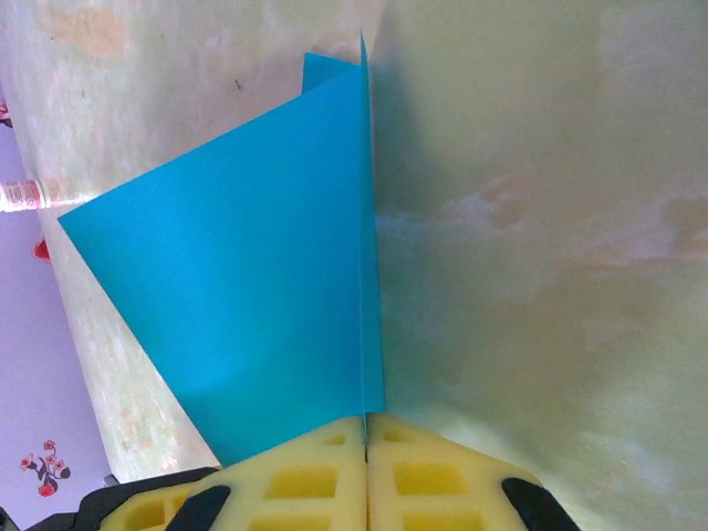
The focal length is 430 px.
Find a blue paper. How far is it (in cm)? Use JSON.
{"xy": [232, 254], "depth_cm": 10.9}
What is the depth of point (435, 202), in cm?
9.3
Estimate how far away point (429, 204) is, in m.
0.09
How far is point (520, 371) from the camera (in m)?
0.09
